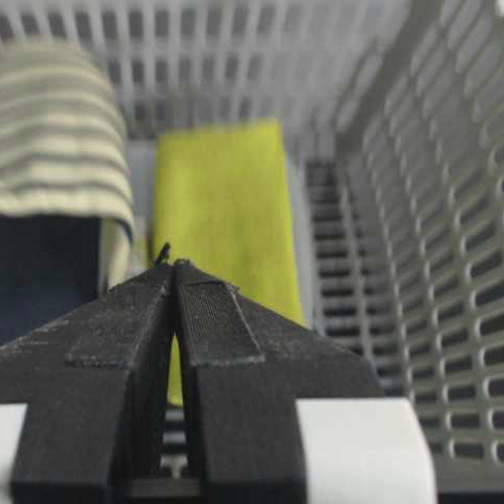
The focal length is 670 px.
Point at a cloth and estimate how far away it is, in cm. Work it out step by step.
Position in the image: (225, 209)
Endpoints: (152, 235), (291, 220)
Apparent span = √((291 - 152)² + (235 - 220)²) = 140 px
Physical span ≈ 7.8 cm
Distance from the camera = focal length · physical span / apparent span = 670 · 7.8 / 140 = 37.3 cm
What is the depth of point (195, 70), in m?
0.444
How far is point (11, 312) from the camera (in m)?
0.339
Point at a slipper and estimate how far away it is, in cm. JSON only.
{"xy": [32, 158], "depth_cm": 35.6}
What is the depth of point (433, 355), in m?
0.410
